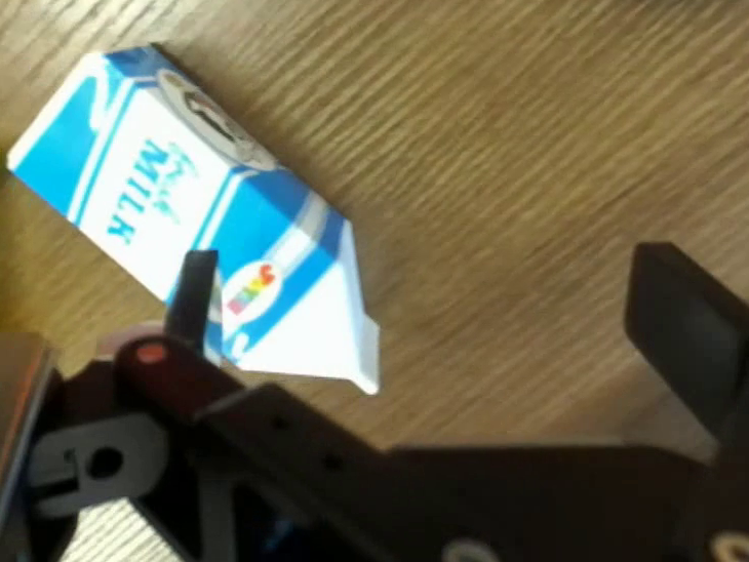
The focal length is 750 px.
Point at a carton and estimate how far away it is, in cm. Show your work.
Pixel: (211, 218)
Edges: (57, 89), (380, 378)
Apparent size = sqrt((380 - 57)^2 + (378 - 89)^2) = 433 px
True size ≈ 11.1 cm
Depth = focal length * true size / apparent size = 750 * 11.1 / 433 = 19.2 cm
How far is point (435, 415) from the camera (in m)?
0.233
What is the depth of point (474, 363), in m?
0.227
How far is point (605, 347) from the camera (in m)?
0.219
